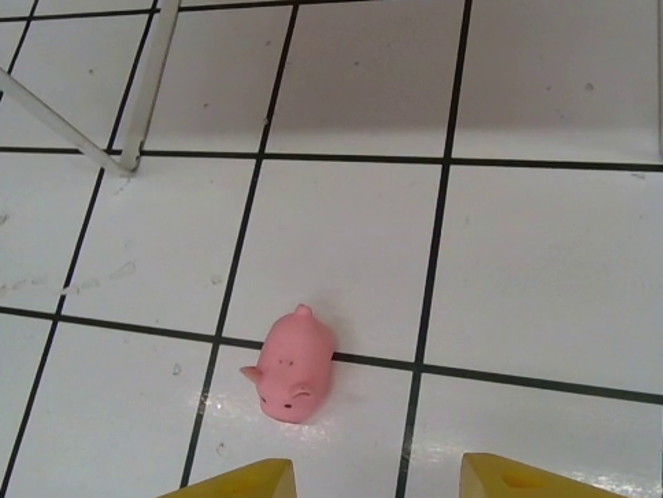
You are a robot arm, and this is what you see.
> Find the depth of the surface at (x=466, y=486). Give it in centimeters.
Approximately 8.3cm.
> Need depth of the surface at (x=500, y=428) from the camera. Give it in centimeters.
Somewhere near 21.4cm.
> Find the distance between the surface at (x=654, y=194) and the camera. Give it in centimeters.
It's roughly 22.7cm from the lens.
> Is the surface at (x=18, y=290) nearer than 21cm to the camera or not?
no
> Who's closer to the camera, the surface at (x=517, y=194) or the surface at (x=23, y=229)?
The surface at (x=517, y=194) is closer.
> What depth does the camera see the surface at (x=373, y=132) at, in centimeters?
The surface at (x=373, y=132) sits about 28.0cm away.
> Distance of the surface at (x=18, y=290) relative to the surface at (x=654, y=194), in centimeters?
roughly 33.3cm
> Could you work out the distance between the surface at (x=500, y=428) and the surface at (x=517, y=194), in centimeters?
Best guess: 10.5cm.
